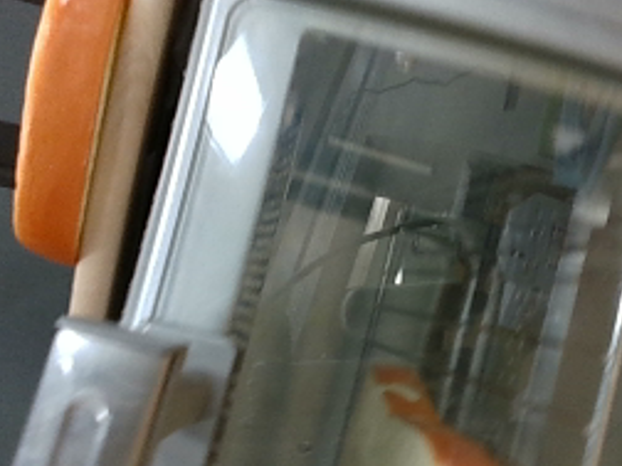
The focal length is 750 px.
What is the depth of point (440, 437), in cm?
22.6
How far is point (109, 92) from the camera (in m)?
0.217
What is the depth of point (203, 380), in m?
0.169
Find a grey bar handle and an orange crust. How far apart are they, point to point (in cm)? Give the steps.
Grey bar handle: at (92, 430), depth ≈ 12.4 cm
Orange crust: at (82, 16), depth ≈ 21.0 cm
Gap in the image plane ≈ 10.4 cm
Depth gap = 21.0 − 12.4 = 8.6 cm
Straight-line distance = √(gap in the image plane² + depth gap²) = √(10.4² + 8.6²) = 13.5 cm
